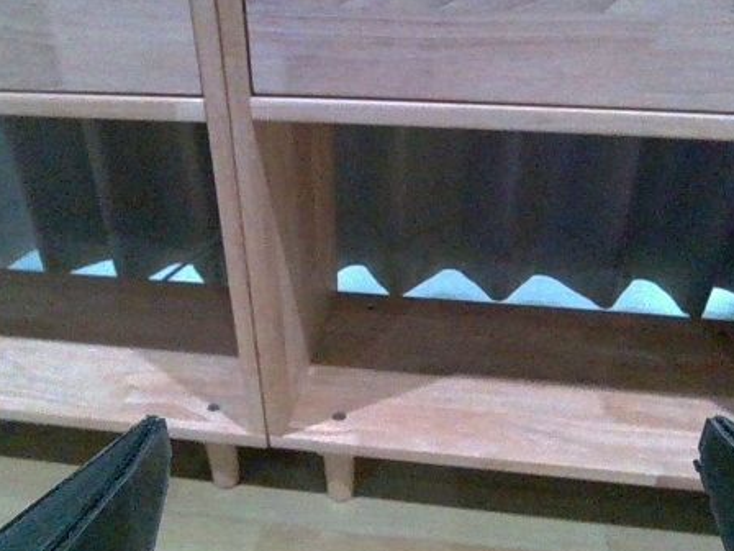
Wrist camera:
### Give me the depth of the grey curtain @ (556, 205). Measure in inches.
Roughly 33.6 in from the viewpoint.

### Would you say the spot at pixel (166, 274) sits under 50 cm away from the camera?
Nope

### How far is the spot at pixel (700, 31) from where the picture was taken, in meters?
About 0.429 m.

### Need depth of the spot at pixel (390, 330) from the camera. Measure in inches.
I'd estimate 34.5 in.

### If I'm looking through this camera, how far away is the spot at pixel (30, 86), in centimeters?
53.6 cm or so.

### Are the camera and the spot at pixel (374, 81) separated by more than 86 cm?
Nope

